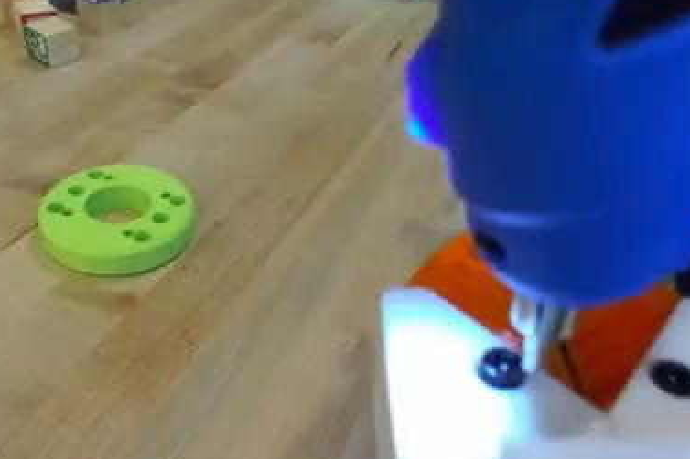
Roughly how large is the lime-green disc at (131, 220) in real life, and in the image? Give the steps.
True size ≈ 8.5 cm
Endpoints: (39, 220), (193, 220)
Size in pixels = 193 - 39 = 154 px
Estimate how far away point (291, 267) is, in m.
0.405
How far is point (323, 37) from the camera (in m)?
0.676
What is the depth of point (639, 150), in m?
0.079
